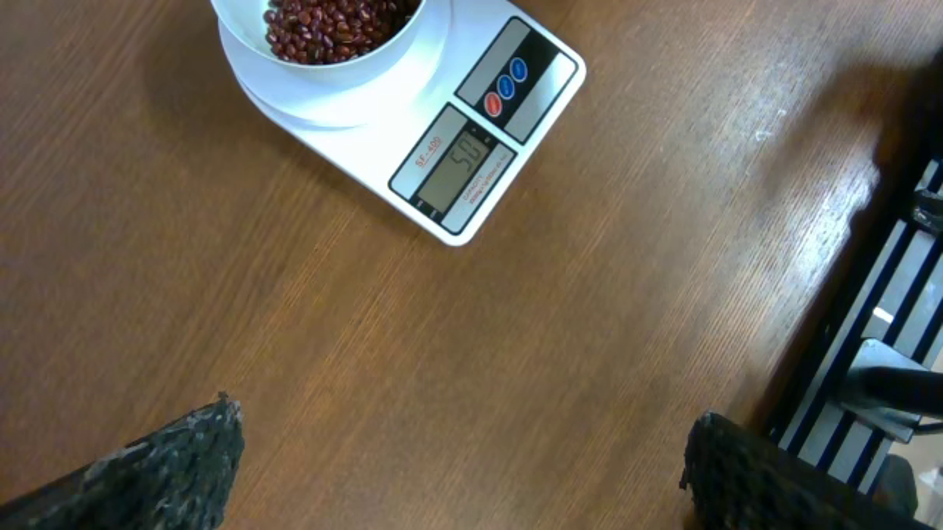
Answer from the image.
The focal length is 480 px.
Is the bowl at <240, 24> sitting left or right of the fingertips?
For the bowl at <240, 24>, it's left.
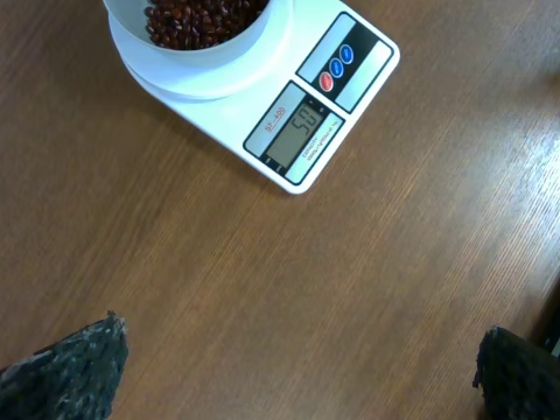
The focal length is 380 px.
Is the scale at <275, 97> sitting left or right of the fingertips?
For the scale at <275, 97>, it's left.
